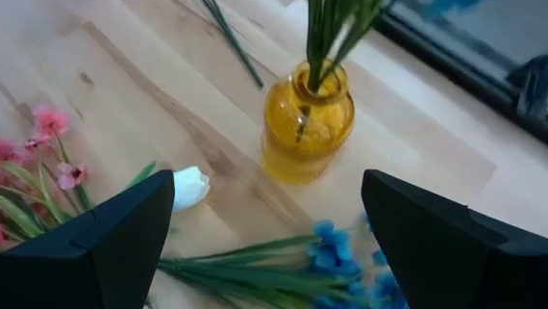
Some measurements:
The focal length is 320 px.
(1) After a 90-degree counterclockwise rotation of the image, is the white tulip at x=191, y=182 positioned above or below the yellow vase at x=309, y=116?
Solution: below
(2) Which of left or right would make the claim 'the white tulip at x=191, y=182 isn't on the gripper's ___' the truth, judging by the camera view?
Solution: right
